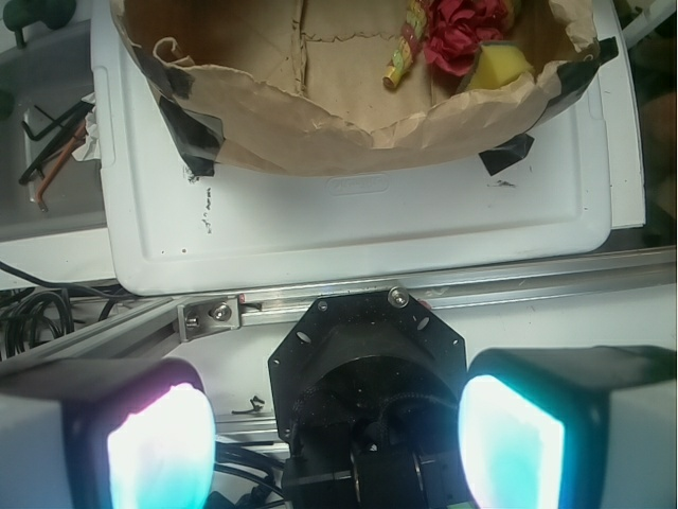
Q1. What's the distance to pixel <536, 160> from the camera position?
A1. roughly 280 mm

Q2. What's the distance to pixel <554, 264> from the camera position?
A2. roughly 278 mm

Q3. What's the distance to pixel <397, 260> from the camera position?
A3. roughly 281 mm

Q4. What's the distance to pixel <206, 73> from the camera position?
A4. roughly 148 mm

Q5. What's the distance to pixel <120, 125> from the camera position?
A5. roughly 287 mm

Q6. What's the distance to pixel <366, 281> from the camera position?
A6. roughly 281 mm

